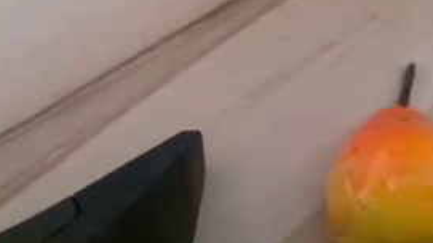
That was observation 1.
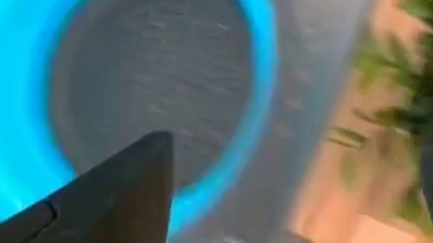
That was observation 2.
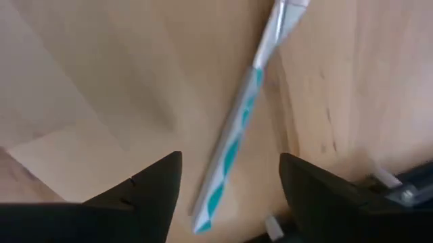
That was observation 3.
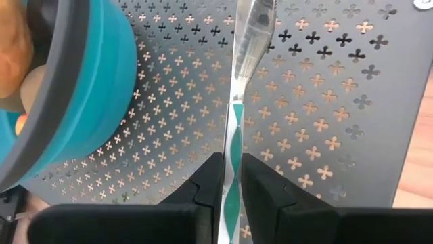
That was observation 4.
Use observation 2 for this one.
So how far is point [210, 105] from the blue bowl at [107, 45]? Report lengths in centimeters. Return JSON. {"value_cm": 7.1}
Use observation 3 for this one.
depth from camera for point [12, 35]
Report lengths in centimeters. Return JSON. {"value_cm": 8.3}
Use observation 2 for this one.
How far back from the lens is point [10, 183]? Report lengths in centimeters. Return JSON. {"value_cm": 27.1}
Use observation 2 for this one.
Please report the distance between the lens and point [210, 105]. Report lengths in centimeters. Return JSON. {"value_cm": 29.0}
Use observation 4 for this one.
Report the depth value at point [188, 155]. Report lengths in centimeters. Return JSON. {"value_cm": 15.1}
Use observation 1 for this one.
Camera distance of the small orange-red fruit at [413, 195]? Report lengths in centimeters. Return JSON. {"value_cm": 8.6}
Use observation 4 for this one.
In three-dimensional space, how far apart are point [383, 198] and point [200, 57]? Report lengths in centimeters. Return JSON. {"value_cm": 13.1}
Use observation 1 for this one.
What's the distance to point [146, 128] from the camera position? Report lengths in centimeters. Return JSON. {"value_cm": 11.7}
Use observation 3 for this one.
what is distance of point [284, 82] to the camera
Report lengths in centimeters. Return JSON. {"value_cm": 12.6}
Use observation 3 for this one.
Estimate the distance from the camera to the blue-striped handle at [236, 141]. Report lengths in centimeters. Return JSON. {"value_cm": 13.9}
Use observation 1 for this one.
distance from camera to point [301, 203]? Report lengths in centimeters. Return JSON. {"value_cm": 10.9}
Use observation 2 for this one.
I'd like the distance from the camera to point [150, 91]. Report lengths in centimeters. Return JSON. {"value_cm": 30.3}
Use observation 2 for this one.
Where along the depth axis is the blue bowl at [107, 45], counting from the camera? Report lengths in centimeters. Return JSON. {"value_cm": 30.9}
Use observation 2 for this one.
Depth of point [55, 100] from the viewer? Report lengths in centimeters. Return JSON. {"value_cm": 30.9}
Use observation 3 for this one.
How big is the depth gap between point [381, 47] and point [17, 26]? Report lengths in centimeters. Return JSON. {"value_cm": 4.8}
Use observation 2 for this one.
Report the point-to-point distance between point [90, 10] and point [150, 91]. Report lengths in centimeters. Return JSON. {"value_cm": 5.7}
